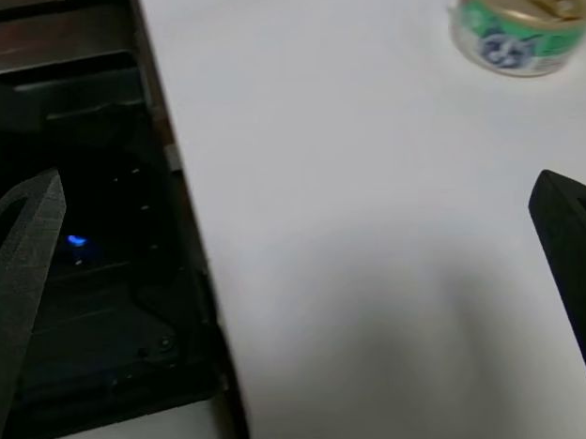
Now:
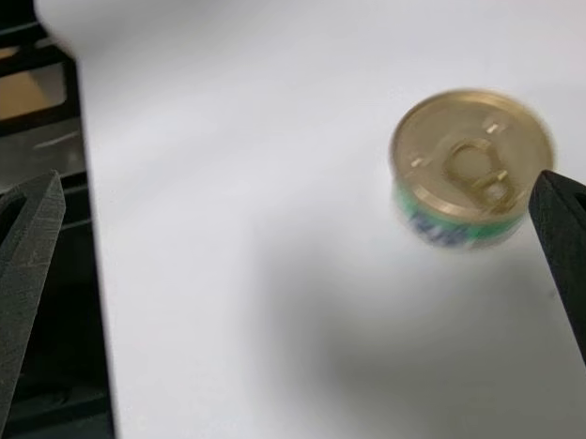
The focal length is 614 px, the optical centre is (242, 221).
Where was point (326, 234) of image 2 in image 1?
[388, 66]
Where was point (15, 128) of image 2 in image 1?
[16, 16]
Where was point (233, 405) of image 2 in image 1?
[316, 203]
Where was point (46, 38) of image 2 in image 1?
out of view
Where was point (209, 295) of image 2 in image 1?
[281, 111]
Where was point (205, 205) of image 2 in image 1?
[267, 38]
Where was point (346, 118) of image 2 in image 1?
out of view
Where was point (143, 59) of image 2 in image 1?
out of view
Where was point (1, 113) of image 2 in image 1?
out of view
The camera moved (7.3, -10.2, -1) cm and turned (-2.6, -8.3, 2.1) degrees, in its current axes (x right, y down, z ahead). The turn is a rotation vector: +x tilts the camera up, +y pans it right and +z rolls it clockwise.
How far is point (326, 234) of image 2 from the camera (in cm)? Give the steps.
Same point in image 1: (388, 66)
Lens distortion: small
Without the rotation = (388, 66) rotated by (2.6, 8.3, -2.1) degrees = (482, 21)
Shift in y = 21 - 234 = -213 px
Pixels from centre = 21 - 221 = -200 px
Depth = (focal length * move down - pixels from centre * move ahead) / shift = (614 * (-10.2) - (-200) * (-1)) / (-213) = (-6262.8 - 200) / (-213) = -6462.8 / (-213) = 30.3 cm
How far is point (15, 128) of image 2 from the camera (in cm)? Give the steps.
Same point in image 1: (16, 16)
Lens distortion: small
Without the rotation = (16, 16) rotated by (2.6, 8.3, -2.1) degrees = (102, 1)
Shift in y = 1 - 128 = -127 px
Pixels from centre = 1 - 221 = -220 px
Depth = (focal length * move down - pixels from centre * move ahead) / shift = (614 * (-10.2) - (-220) * (-1)) / (-127) = (-6262.8 - 220) / (-127) = -6482.8 / (-127) = 51.0 cm
